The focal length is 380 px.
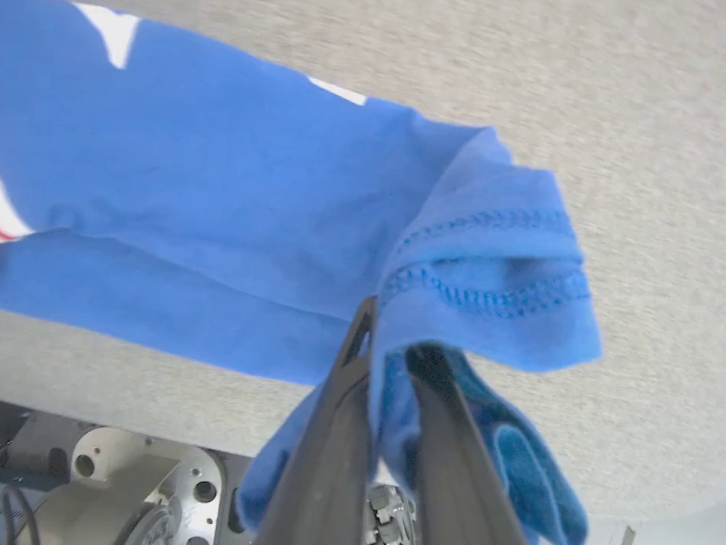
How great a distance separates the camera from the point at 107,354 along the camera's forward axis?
208 mm

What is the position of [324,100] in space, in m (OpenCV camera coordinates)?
(-0.016, -0.074, 0.167)

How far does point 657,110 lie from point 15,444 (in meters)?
0.665

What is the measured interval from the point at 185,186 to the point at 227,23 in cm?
7.6

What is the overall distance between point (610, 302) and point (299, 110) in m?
0.177

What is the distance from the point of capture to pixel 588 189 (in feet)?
0.595

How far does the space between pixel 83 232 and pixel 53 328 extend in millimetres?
64

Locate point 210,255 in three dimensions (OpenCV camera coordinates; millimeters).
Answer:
(-71, -8, 183)

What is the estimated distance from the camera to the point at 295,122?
168mm

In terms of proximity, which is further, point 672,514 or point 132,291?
point 672,514

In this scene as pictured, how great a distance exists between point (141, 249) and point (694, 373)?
0.295 meters

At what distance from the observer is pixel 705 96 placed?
0.581 ft

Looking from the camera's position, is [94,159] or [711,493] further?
[711,493]

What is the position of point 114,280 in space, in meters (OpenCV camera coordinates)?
(-0.123, 0.004, 0.193)

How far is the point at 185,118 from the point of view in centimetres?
16.8

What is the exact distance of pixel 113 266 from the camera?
0.192 m

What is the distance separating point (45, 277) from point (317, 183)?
0.148m

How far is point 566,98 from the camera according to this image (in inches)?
6.88

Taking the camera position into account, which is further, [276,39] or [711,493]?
[711,493]

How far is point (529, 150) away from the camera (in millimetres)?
178

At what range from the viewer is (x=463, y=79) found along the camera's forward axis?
0.173m
